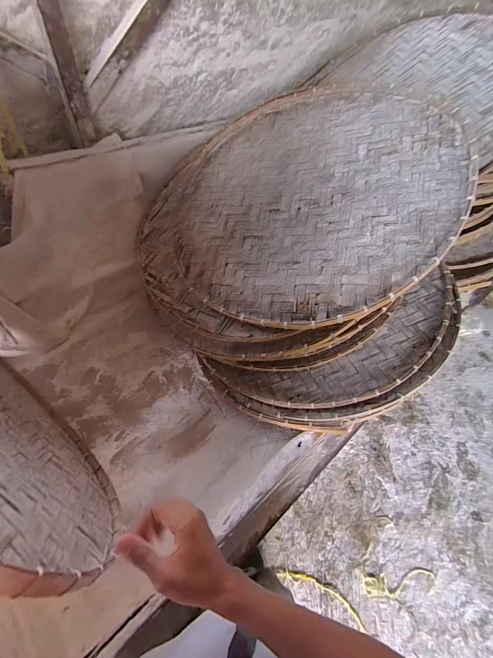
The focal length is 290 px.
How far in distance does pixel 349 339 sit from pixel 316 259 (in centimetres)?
21.7

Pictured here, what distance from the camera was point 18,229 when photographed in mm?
822

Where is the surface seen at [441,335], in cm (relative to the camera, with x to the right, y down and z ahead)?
(46.0, 1.5, 69.4)

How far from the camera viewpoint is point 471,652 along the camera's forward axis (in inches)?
40.59

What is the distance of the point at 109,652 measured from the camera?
0.450m

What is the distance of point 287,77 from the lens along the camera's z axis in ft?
4.071

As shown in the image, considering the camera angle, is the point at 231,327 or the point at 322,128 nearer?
the point at 231,327

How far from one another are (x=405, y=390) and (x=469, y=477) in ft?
3.674

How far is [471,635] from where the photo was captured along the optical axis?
1.058 meters

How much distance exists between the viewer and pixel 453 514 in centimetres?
128.1

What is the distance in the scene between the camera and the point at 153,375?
0.841 metres

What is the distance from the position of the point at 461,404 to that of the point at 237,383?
1.402m

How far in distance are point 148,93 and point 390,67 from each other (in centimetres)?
77.9

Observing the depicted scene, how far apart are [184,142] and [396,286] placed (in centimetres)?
81.6

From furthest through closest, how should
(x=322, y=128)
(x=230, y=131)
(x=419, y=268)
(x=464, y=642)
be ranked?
1. (x=464, y=642)
2. (x=230, y=131)
3. (x=322, y=128)
4. (x=419, y=268)

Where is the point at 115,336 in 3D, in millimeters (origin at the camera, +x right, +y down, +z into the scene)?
(-413, 23, 927)

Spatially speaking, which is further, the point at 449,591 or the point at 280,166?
the point at 449,591

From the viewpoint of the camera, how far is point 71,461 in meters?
0.581

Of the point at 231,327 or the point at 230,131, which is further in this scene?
the point at 230,131

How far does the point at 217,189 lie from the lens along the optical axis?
858 mm

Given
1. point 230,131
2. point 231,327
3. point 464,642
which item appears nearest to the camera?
point 231,327

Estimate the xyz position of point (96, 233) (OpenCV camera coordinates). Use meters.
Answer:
(-0.473, -0.302, 0.929)

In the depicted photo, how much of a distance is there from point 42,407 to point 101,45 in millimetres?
997
